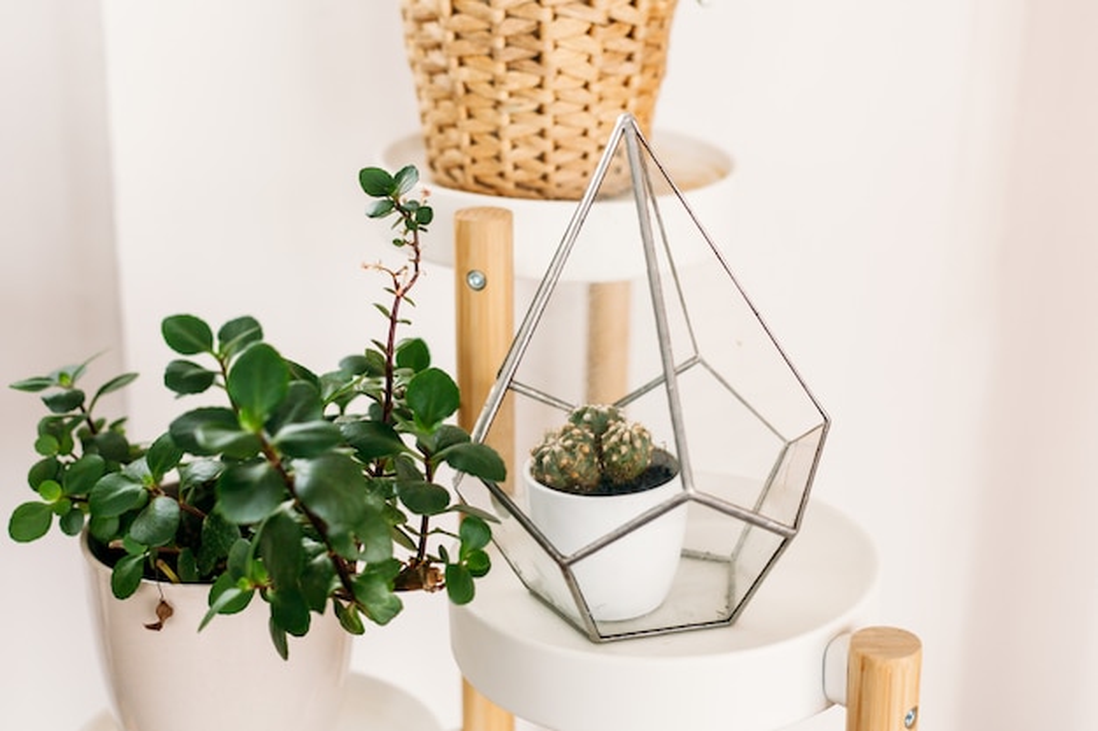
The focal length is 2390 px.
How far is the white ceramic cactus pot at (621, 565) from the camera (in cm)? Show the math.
Opposite edges: (527, 514), (687, 514)
Physical size ≈ 7.9 cm
Size in pixels = 687 − 527 = 160 px
Distance = focal length × physical size / size in pixels = 2390 × 7.9 / 160 = 118.0 cm
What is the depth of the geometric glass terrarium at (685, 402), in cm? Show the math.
Opposite edges: (629, 116), (603, 642)
Physical size ≈ 27.4 cm
Size in pixels = √((629 − 603)² + (642 − 116)²) = 527 px
Distance = focal length × physical size / size in pixels = 2390 × 27.4 / 527 = 124.3 cm
